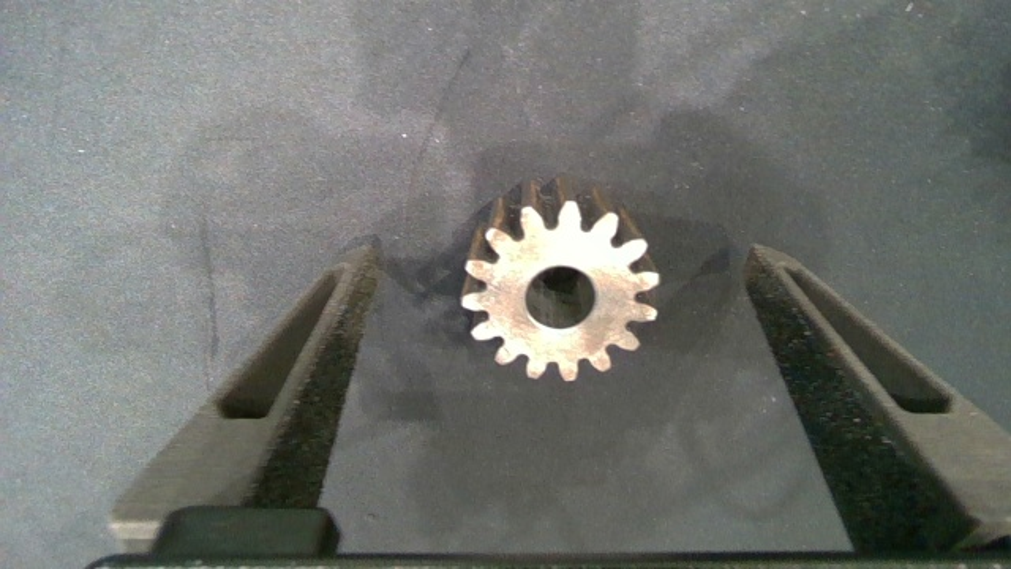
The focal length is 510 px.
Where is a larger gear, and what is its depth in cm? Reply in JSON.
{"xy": [556, 285], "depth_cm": 12.2}
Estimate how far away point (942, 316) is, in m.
0.136
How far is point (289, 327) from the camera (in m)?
0.094
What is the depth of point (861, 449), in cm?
8.2
